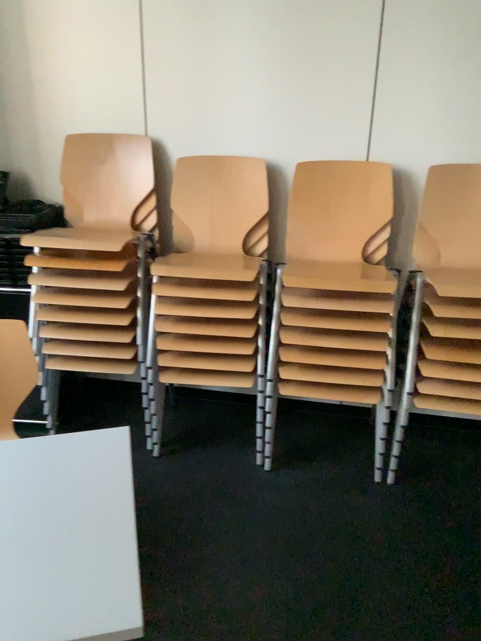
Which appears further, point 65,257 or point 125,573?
point 65,257

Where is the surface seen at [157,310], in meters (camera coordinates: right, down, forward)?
(-0.33, -0.01, 2.14)

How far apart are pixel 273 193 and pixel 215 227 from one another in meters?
0.32

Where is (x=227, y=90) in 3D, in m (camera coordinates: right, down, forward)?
(-0.05, -0.97, 2.32)

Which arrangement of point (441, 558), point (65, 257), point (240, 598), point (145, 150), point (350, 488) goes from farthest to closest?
point (145, 150)
point (350, 488)
point (65, 257)
point (441, 558)
point (240, 598)

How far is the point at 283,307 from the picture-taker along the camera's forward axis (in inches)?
84.6

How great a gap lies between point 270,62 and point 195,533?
194cm

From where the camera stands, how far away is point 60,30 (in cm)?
237

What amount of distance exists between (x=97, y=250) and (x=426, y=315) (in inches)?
53.0

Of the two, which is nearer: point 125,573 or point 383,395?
point 125,573

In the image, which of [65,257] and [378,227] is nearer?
[65,257]

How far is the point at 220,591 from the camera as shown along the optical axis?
179cm

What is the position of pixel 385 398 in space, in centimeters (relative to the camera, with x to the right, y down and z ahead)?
(59, 34, 216)

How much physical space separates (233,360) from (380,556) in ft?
3.02

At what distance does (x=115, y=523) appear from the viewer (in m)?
1.08

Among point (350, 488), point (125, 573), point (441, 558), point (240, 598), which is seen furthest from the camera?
point (350, 488)

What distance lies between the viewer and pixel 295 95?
7.47 feet

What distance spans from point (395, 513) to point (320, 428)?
25.3 inches

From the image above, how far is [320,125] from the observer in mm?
2307

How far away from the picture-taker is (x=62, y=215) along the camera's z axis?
256 centimetres

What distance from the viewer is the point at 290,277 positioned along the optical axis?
7.09 feet

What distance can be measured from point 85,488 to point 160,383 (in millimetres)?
1170

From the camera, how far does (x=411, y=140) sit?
7.42ft
